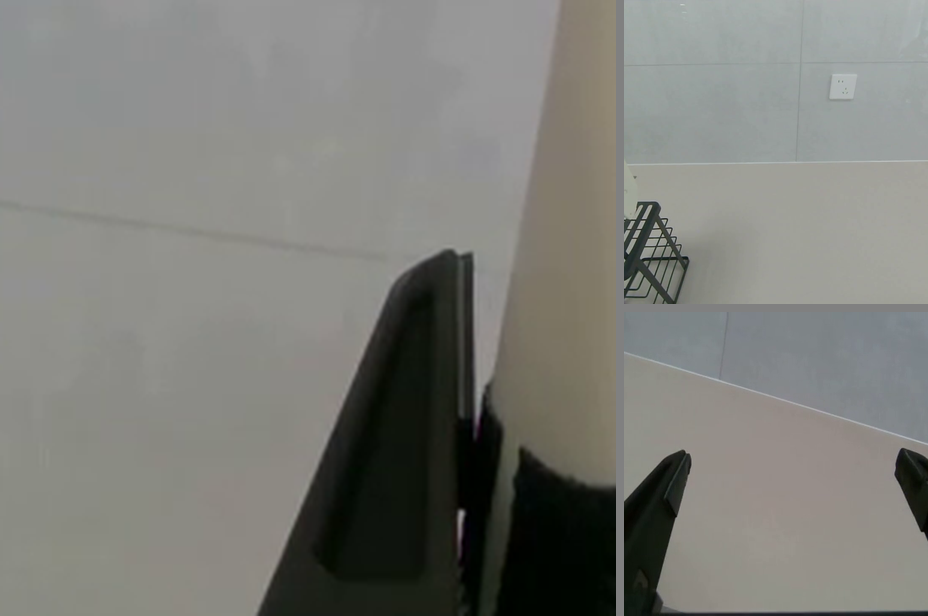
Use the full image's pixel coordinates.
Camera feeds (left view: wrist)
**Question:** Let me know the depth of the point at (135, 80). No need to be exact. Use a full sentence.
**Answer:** The point at (135, 80) lies at roughly 51 centimeters from the camera.

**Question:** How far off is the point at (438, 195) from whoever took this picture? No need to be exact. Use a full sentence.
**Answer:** Measured from the camera, the point at (438, 195) is 55 centimeters away.

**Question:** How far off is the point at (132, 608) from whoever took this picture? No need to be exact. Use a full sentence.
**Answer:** The point at (132, 608) appears at a camera distance of 59 centimeters.

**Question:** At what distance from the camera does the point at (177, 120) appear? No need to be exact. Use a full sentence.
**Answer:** Relative to the camera, the point at (177, 120) sits at a depth of 52 centimeters.

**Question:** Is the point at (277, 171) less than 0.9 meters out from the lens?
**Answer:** yep

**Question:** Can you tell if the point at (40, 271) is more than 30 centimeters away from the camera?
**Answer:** yep

